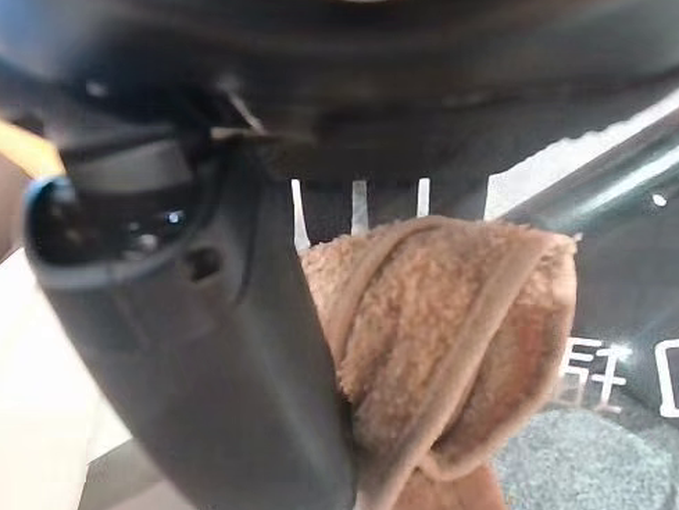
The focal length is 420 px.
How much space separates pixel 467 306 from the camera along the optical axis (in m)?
0.071

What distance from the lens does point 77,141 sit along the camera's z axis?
55 millimetres

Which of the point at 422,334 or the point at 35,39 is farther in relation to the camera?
the point at 422,334

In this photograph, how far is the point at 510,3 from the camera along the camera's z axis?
4.4cm

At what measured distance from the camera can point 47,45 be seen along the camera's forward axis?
1.91 inches

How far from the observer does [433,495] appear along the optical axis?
7.9 cm

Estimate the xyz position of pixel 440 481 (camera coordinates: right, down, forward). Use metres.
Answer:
(0.020, 0.045, 0.078)

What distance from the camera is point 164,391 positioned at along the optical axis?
0.061 meters

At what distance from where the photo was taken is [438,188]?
0.095 metres

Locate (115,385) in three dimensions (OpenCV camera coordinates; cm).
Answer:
(-3.2, 1.9, 6.0)

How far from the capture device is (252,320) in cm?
5.8

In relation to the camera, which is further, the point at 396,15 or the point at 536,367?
the point at 536,367

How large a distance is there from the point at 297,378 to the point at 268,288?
1.7 cm

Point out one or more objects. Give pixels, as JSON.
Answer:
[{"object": "cloth", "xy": [443, 367]}]

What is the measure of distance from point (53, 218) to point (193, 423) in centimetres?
3.5

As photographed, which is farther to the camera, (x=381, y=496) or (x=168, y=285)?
(x=381, y=496)

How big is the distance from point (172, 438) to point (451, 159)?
63 millimetres

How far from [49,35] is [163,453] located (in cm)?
5.9
